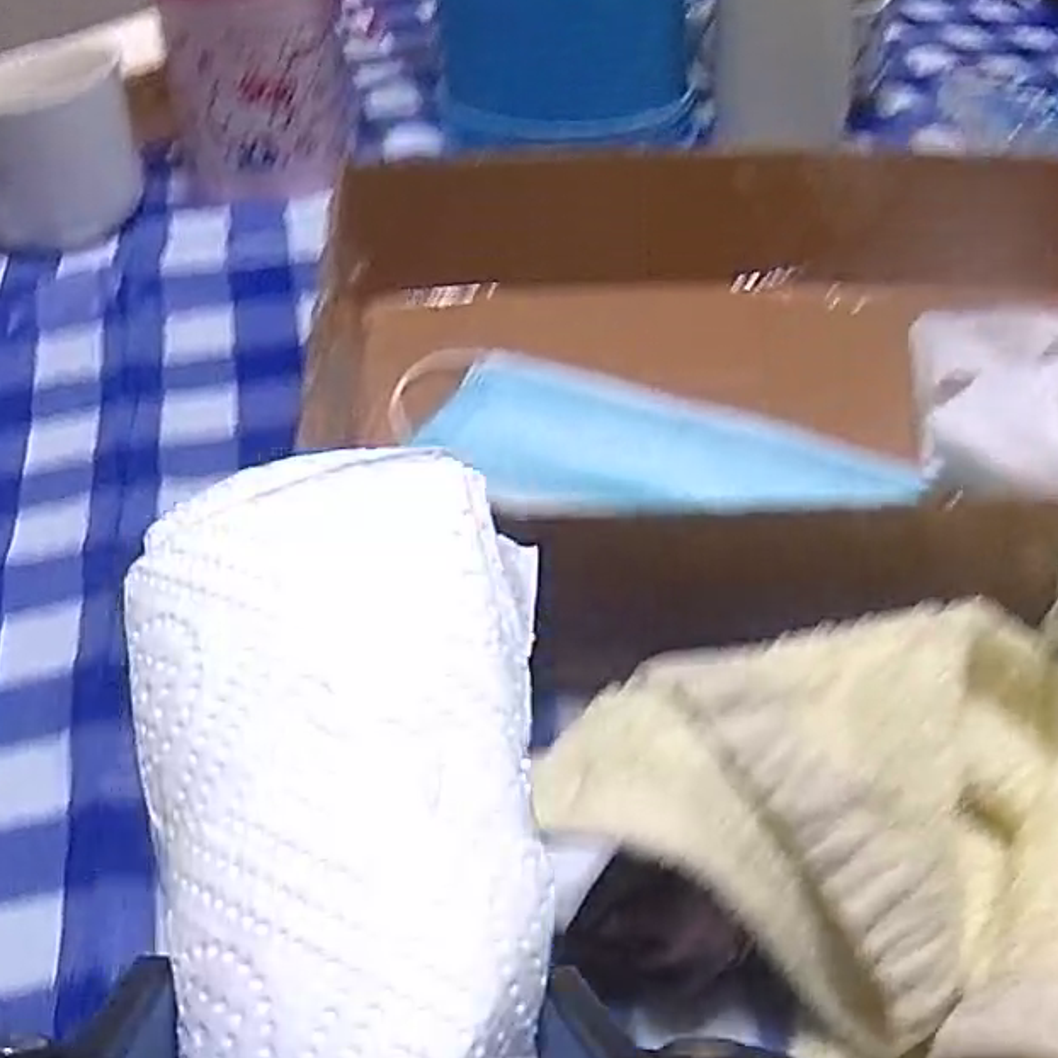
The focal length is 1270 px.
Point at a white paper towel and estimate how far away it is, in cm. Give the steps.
Pixel: (329, 621)
Endpoints: (161, 898), (548, 875)
Apparent span = √((548 - 161)² + (898 - 875)²) = 388 px
Real span ≈ 4.7 cm
Distance = focal length · real span / apparent span = 1270 · 4.7 / 388 = 15.4 cm
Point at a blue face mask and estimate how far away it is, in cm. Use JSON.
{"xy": [557, 436], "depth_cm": 41.8}
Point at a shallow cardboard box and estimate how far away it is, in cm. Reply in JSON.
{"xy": [754, 283], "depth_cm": 47.2}
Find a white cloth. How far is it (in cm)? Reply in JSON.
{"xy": [1019, 398], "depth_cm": 33.7}
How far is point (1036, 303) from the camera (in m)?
0.453
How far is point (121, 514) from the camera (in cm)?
42.6
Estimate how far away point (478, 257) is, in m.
0.475
